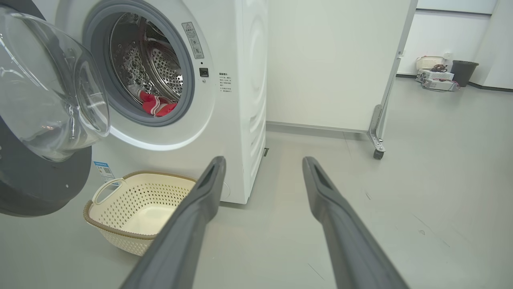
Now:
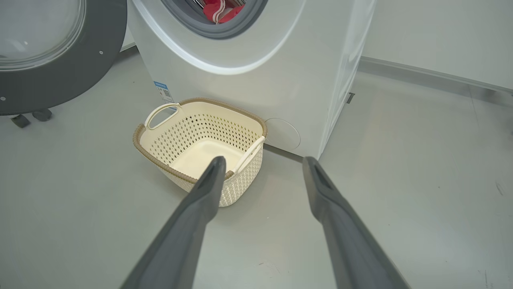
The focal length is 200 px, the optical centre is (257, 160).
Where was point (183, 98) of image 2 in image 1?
[126, 173]
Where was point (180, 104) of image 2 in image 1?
[124, 178]
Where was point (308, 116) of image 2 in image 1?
[231, 172]
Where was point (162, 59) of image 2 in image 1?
[105, 143]
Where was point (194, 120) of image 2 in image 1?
[137, 190]
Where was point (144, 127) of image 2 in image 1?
[92, 202]
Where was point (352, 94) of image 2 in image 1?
[267, 148]
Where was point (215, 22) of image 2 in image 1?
[153, 115]
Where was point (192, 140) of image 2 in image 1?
[137, 208]
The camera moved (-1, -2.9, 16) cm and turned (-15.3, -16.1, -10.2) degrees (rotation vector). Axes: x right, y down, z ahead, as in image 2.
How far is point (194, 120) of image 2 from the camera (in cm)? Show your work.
Same point in image 1: (137, 190)
Lens distortion: small
Without the rotation = (137, 190) rotated by (15.3, 16.1, 10.2) degrees = (205, 121)
Disparity in x = 205 - 194 = 11 px
Pixels from centre = 205 - 257 = -52 px
Depth = (focal length * move right - pixels from centre * move ahead) / disparity = (200 * (-1) - (-52) * 16) / 11 = (-200 - (-832)) / 11 = 632 / 11 = 57.5 cm
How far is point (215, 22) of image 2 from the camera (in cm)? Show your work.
Same point in image 1: (153, 115)
Lens distortion: small
Without the rotation = (153, 115) rotated by (15.3, 16.1, 10.2) degrees = (224, 48)
Disparity in y = 48 - 22 = 26 px
Pixels from centre = 48 - 160 = -112 px
Depth = (focal length * move down - pixels from centre * move ahead) / disparity = (200 * (-2.9) - (-112) * 16) / 26 = (-580 - (-1792)) / 26 = 1212 / 26 = 46.6 cm
